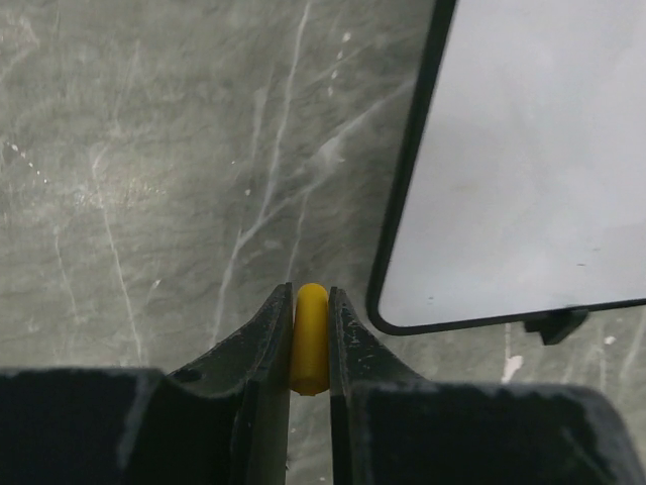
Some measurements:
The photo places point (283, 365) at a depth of 9.6 centimetres.
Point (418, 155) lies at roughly 15.7 centimetres from the camera.
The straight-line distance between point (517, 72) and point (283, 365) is 12.4 centimetres.
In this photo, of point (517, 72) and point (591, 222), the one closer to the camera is point (517, 72).
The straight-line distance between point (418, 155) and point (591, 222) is 10.6 centimetres.
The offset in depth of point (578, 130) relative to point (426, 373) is -8.9 centimetres.
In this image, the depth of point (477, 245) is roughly 19.3 centimetres.
